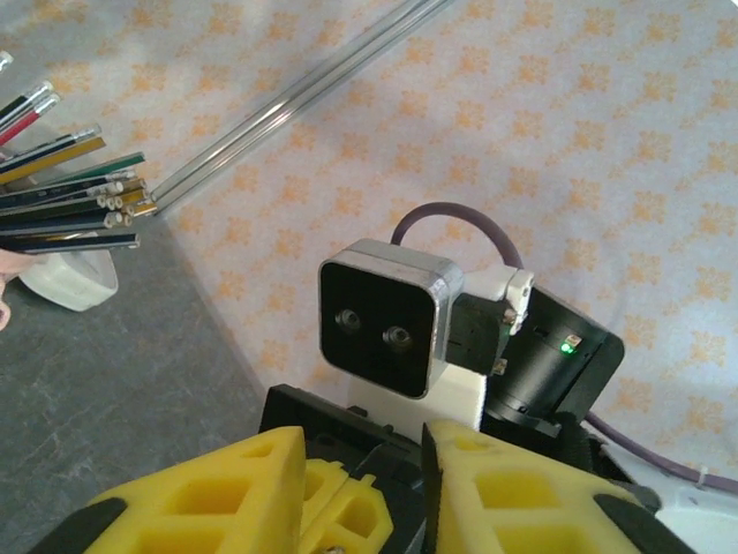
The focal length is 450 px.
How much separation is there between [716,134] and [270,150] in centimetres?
70.8

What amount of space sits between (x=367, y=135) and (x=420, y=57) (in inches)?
6.30

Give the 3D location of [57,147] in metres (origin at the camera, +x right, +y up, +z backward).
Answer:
(-0.209, 0.089, -0.306)

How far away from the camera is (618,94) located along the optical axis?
71.1 cm

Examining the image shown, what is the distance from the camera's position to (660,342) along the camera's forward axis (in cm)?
66.8

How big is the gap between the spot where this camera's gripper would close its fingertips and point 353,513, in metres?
0.045

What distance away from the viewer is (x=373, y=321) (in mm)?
146

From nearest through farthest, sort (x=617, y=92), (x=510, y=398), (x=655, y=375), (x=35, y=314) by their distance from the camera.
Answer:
(x=510, y=398)
(x=35, y=314)
(x=655, y=375)
(x=617, y=92)

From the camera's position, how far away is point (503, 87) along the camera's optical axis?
74.0 centimetres

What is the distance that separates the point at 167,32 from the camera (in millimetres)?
549

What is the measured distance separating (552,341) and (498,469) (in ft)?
0.476

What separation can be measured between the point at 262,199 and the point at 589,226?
53.7 centimetres

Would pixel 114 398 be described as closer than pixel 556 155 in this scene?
Yes

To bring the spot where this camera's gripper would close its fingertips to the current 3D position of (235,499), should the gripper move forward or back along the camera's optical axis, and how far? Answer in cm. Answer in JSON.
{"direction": "back", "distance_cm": 2.1}

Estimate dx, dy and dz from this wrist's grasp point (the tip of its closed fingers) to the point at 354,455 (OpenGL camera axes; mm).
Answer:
(-4, -25, -58)

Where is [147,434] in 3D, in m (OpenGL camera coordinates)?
(-0.206, -0.149, -0.428)

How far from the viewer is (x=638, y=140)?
700mm

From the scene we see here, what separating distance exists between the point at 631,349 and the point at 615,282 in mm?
102

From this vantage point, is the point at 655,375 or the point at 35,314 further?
the point at 655,375

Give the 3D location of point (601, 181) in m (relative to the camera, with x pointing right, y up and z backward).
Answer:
(0.371, 0.150, -0.703)

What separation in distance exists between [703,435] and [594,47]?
613 mm

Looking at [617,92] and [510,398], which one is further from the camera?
[617,92]

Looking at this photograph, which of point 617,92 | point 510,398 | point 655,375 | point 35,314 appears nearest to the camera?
point 510,398

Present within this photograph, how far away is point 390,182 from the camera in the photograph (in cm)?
75.4

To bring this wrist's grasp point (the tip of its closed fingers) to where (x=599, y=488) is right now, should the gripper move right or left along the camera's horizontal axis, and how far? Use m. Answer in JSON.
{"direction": "right", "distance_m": 0.033}

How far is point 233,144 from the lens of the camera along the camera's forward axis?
779 millimetres

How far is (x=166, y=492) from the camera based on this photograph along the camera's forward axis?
6.6cm
